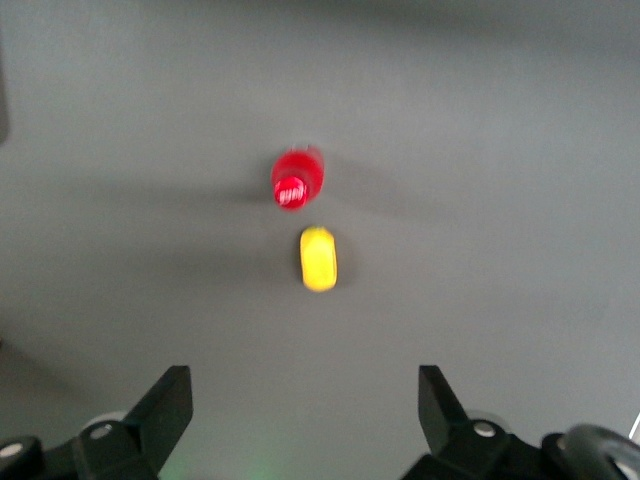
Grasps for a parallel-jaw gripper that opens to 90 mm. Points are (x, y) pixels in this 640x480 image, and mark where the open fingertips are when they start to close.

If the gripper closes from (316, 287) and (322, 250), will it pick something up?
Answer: No

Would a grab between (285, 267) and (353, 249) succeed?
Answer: Yes

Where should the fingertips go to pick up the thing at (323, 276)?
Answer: [[294, 256], [342, 254]]

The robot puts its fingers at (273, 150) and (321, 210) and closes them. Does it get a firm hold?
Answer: Yes

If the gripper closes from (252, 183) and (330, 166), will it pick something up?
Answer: Yes

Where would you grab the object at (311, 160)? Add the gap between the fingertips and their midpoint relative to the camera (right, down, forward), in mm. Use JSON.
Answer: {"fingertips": [[265, 167], [324, 189]], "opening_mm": 52, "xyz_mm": [-25, -52, 326]}

